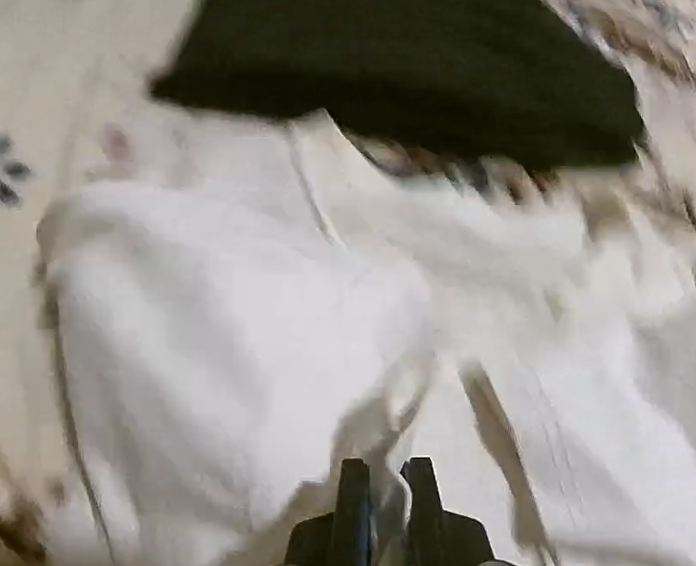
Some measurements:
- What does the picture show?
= A blurry view of a black gripper over rumpled white cloth, with a dark piece of fabric beyond it, on a pale patterned surface.
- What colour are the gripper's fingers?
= The gripper's fingers are black.
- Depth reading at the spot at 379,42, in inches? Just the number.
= 11.7
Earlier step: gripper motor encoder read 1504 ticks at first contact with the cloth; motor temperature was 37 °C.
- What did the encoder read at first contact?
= 1504 ticks
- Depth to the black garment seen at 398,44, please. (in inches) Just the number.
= 11.8
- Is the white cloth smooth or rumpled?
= Rumpled
